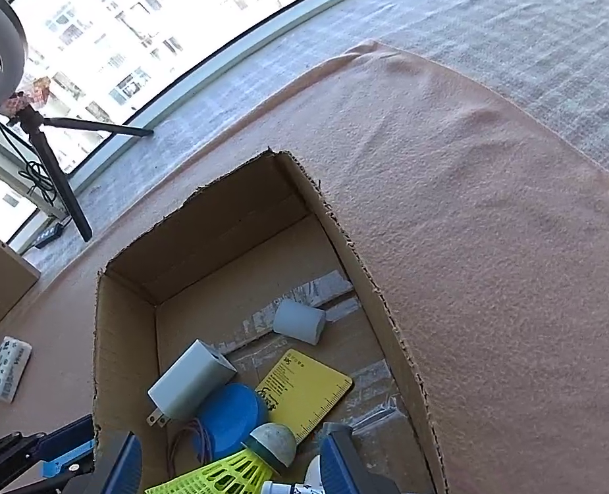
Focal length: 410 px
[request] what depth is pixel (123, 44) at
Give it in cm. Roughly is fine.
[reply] 53cm
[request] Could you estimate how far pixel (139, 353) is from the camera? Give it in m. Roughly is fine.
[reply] 0.27m
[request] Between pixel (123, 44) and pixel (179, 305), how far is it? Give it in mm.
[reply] 459mm
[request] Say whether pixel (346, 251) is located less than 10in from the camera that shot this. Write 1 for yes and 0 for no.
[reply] 1
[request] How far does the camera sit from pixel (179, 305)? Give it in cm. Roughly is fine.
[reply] 31cm
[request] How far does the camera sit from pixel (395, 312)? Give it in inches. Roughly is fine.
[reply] 9in
